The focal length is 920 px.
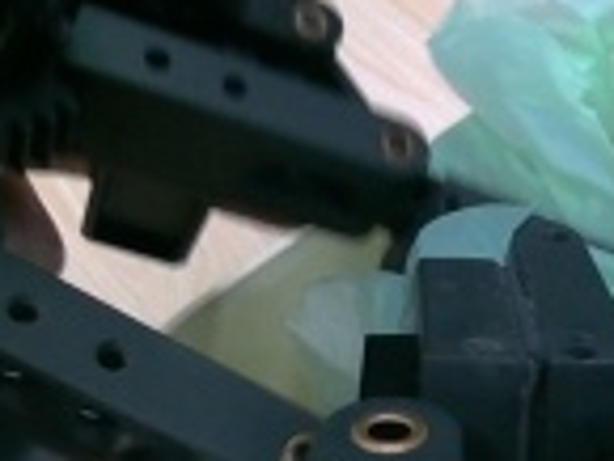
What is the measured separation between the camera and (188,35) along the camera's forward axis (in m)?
0.134

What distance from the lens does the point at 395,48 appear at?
0.423 meters

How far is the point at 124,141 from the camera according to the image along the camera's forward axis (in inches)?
5.34

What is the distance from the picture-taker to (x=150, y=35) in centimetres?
12.8

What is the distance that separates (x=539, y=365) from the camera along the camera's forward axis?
79 mm

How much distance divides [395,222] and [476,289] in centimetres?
3.8

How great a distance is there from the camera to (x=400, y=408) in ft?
0.244

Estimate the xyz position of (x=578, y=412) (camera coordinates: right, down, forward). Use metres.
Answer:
(0.024, 0.016, 0.078)

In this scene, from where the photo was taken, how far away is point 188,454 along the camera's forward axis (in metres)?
0.085

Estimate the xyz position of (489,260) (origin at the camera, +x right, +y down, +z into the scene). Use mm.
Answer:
(21, 3, 102)

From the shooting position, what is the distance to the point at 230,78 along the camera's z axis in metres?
0.118

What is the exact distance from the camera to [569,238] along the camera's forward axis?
10.9cm

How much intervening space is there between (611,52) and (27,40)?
5.10 inches

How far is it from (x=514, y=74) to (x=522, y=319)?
0.111 metres

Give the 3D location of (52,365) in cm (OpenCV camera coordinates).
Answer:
(-2.4, 1.3, 9.0)
